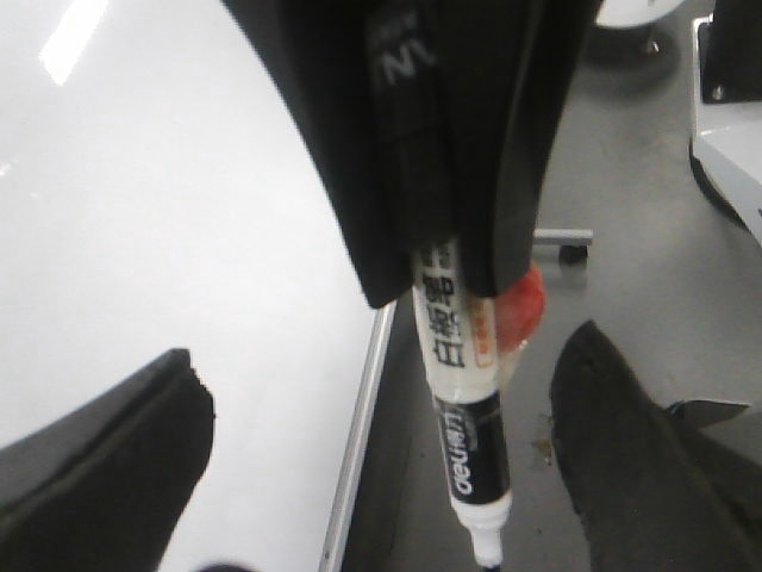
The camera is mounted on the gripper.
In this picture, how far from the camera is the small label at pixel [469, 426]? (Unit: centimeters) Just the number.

11.7

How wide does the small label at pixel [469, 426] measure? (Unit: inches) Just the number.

0.5

